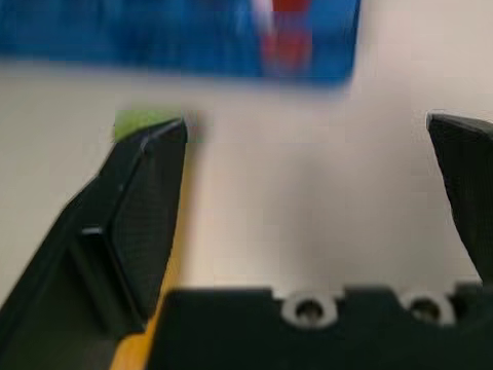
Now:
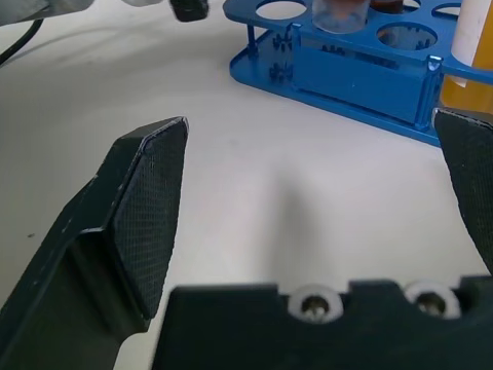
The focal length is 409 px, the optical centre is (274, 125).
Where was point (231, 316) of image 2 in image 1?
on the gripper
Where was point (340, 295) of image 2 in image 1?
on the gripper
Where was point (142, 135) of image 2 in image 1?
on the gripper
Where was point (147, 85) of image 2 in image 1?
out of view
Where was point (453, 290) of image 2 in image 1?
on the gripper
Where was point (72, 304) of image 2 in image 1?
on the gripper
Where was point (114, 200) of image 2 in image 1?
on the gripper
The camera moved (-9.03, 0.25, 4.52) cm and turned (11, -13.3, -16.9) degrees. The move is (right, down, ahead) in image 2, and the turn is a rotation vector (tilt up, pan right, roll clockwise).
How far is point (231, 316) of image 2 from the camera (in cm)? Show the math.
Same point in image 1: it moves with the camera, so can't triangulate
Depth ≈ 4.8 cm
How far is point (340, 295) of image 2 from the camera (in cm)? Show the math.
Same point in image 1: it moves with the camera, so can't triangulate
Depth ≈ 5.1 cm
